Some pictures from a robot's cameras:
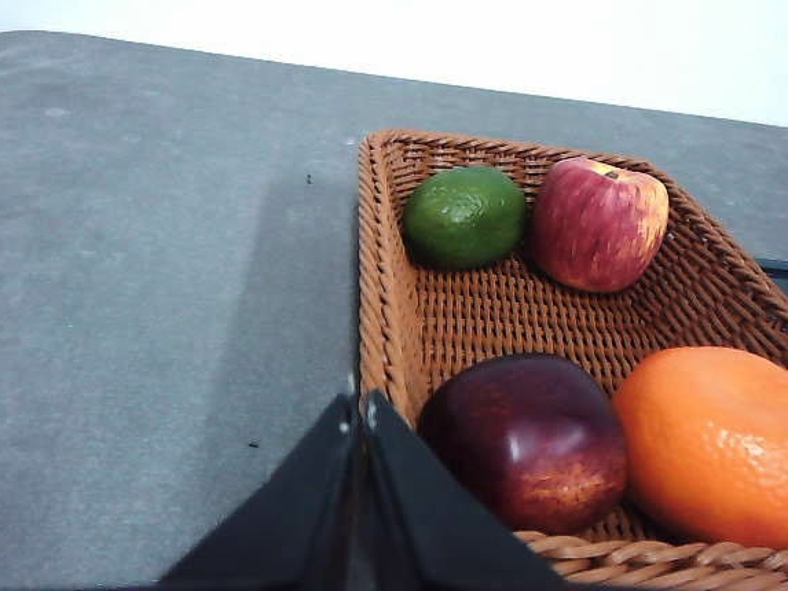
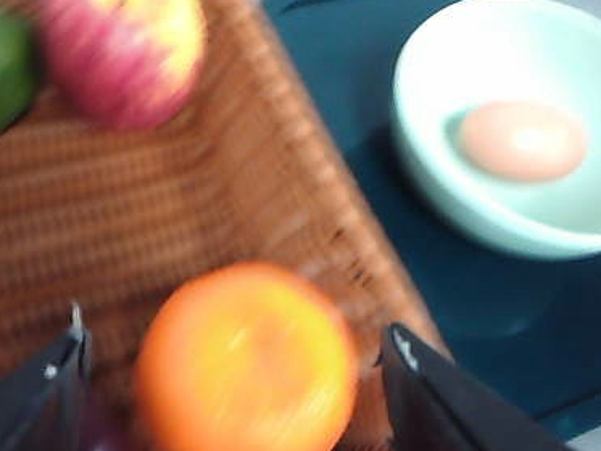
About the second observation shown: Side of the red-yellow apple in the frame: left.
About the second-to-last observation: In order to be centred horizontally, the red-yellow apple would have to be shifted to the left.
